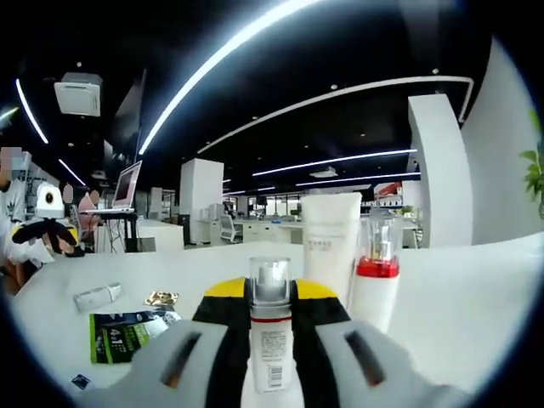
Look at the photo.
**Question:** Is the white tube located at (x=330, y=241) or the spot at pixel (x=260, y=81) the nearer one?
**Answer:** the white tube located at (x=330, y=241)

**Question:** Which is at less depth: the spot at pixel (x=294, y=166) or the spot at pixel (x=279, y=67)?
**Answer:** the spot at pixel (x=279, y=67)

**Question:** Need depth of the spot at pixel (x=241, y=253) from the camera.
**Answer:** 77 centimetres

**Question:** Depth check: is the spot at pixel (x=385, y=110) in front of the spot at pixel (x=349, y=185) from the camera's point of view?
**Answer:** yes

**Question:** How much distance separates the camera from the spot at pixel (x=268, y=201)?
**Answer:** 511 centimetres

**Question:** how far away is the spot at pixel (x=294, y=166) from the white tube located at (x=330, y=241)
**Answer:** 488 centimetres

